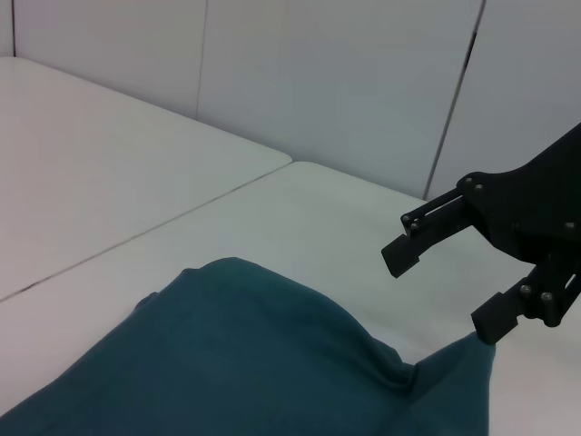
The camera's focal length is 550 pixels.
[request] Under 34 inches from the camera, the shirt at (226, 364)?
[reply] yes
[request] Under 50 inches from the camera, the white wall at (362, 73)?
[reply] yes
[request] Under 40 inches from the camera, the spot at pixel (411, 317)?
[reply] yes
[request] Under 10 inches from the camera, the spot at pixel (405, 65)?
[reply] no
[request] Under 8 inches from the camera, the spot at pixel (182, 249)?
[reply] no
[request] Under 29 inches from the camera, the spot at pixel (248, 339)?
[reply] yes
